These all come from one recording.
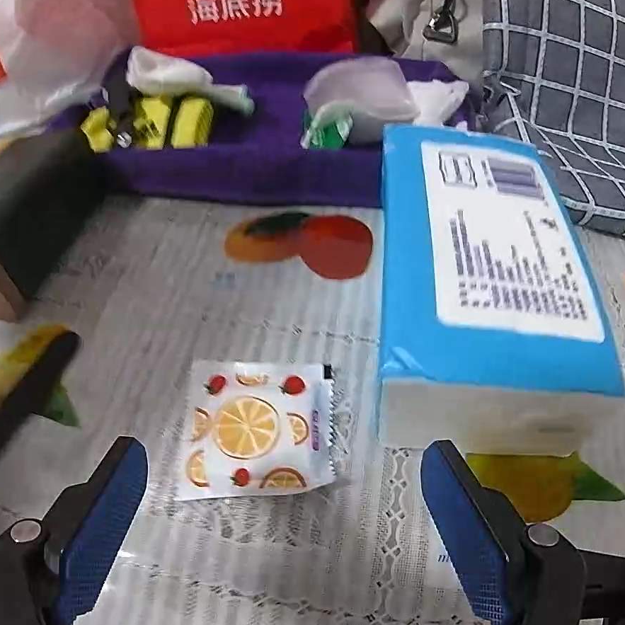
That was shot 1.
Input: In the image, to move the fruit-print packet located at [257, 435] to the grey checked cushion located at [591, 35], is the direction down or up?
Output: Up.
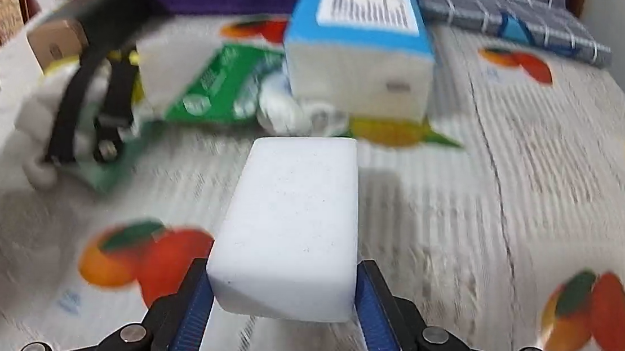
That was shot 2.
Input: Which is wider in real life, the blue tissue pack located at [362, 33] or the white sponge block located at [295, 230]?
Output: The blue tissue pack.
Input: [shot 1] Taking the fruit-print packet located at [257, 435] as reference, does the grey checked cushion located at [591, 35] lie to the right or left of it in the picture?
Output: Right.
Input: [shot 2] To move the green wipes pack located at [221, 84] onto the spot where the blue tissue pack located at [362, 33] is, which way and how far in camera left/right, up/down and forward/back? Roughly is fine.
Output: Right by 0.09 m, up by 0.02 m, back by 0.04 m.
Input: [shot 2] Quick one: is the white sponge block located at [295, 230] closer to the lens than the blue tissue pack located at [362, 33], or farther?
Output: Closer.
